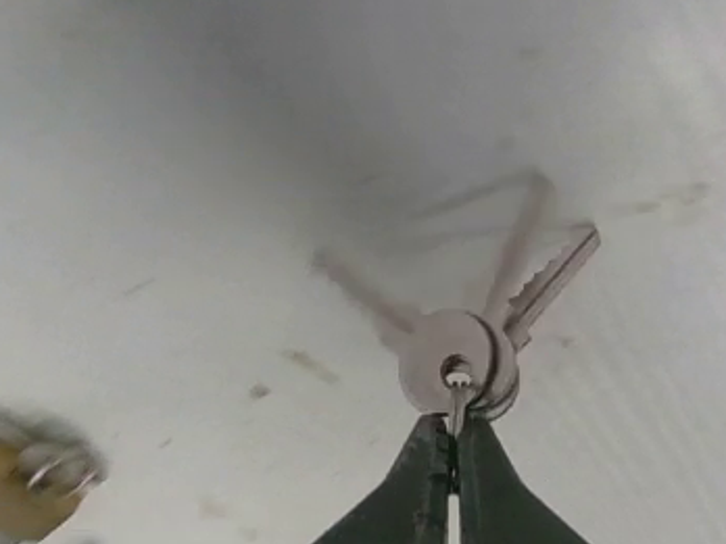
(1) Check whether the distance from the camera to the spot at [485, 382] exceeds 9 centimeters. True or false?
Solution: True.
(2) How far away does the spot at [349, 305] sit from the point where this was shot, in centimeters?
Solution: Around 16.9 centimeters.
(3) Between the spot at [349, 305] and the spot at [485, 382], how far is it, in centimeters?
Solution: Around 3.7 centimeters.
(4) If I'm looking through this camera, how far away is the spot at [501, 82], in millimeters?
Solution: Around 134 millimeters.
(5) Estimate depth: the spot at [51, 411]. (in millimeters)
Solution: Around 208 millimeters.
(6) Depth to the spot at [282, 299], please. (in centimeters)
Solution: Around 17.2 centimeters.
